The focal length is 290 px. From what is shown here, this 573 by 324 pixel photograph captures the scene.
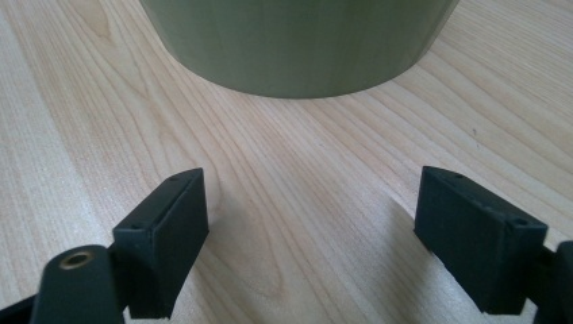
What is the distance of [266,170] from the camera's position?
0.375 feet

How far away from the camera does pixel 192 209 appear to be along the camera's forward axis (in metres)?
0.078

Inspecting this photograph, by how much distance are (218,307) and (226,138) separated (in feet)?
0.207

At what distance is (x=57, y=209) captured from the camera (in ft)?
0.348

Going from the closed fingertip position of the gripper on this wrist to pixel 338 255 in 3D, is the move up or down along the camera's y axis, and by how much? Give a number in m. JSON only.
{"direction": "down", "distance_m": 0.025}

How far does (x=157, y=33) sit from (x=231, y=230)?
104 millimetres

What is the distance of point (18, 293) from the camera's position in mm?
91

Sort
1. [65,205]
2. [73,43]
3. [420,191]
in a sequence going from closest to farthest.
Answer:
[420,191], [65,205], [73,43]

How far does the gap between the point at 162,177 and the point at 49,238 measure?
4.2cm

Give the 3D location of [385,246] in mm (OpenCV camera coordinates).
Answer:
(34, 29, 99)

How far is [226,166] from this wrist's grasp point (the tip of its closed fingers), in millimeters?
33

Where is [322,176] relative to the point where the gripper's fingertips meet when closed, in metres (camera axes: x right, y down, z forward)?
(0.005, -0.001, 0.001)

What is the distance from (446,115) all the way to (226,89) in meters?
0.099

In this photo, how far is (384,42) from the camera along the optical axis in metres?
0.111

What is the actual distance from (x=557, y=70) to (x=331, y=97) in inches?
4.39

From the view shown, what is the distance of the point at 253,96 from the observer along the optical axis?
13.3 centimetres

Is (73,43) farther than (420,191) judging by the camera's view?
Yes

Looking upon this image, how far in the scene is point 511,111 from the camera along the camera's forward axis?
12.8 cm

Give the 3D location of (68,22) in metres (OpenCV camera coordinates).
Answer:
(-0.120, -0.077, 0.161)

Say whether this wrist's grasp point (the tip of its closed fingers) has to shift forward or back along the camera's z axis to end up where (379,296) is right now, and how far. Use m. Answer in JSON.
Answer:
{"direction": "back", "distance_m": 0.021}

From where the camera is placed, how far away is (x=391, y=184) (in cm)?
11.1

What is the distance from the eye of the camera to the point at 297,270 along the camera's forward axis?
9.6cm

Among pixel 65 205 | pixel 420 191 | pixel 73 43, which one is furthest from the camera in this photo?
pixel 73 43

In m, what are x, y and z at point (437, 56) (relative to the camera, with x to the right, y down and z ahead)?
(0.076, -0.053, 0.146)

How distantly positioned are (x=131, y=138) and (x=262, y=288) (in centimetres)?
8.1

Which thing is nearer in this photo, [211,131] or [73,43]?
[211,131]

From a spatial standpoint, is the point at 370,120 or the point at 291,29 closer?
the point at 291,29
